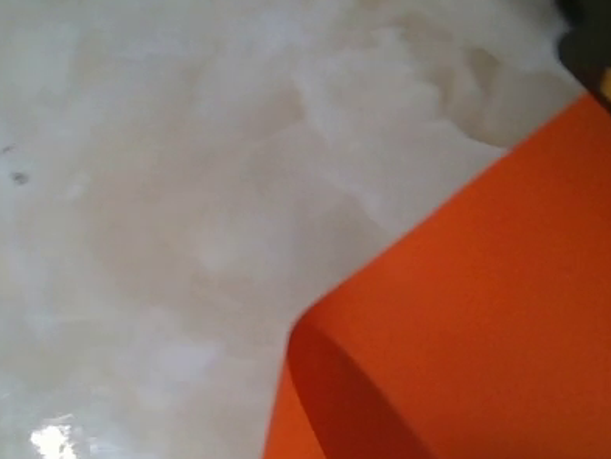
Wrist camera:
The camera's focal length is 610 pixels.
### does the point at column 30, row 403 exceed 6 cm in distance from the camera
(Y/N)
Y

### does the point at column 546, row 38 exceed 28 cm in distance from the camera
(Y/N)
N

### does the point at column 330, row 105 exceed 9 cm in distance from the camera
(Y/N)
Y

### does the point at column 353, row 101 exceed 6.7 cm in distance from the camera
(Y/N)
Y

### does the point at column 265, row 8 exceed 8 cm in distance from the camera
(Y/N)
Y

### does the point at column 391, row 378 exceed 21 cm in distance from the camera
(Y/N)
N

